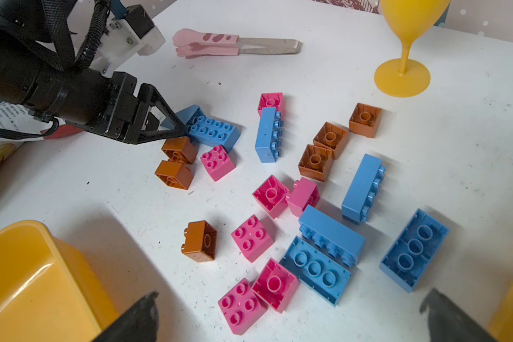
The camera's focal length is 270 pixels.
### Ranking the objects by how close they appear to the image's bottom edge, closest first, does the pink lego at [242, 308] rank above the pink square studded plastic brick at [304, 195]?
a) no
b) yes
b

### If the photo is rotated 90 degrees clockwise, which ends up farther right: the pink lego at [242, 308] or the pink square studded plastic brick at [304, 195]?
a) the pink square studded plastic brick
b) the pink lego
a

